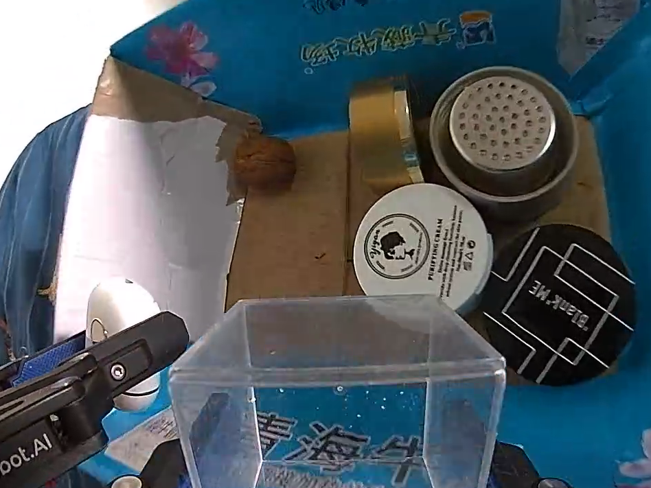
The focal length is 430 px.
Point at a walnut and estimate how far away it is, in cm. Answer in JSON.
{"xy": [262, 159], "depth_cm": 24.7}
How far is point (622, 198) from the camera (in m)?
0.180
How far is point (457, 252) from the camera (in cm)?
19.1
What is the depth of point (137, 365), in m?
0.135
